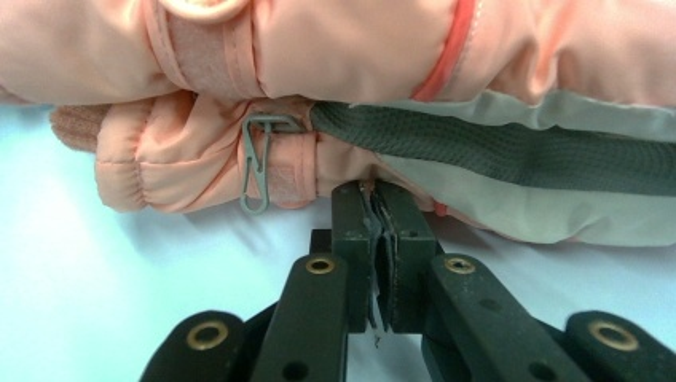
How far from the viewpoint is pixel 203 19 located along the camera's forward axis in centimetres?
7.1

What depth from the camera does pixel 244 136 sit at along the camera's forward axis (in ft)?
0.33

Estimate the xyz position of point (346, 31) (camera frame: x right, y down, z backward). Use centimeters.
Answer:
(0.2, -3.1, -6.8)

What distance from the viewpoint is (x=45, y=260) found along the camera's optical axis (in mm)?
125

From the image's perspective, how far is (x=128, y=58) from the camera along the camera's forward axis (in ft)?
0.25

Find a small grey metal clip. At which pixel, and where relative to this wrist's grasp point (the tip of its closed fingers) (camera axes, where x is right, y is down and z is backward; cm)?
(257, 163), offset (-3.1, -1.4, 1.5)

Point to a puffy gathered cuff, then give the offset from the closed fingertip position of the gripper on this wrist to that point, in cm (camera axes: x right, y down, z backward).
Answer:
[126, 171], offset (-6.8, -1.2, 1.5)

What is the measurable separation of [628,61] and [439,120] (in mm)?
39

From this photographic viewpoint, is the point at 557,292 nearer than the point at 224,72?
No

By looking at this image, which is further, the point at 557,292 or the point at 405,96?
the point at 557,292

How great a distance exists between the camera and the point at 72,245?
127mm

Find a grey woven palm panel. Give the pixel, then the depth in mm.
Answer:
[510,150], 74 mm

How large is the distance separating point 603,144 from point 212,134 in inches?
3.81

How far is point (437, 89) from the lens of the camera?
71mm

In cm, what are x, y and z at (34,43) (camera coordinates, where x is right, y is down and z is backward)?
(-6.8, -3.3, -7.7)

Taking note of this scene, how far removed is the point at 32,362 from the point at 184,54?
0.359 ft

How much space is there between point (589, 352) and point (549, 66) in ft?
0.18

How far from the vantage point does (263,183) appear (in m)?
0.10

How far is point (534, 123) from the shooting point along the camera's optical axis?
0.254ft

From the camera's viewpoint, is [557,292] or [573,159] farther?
[557,292]
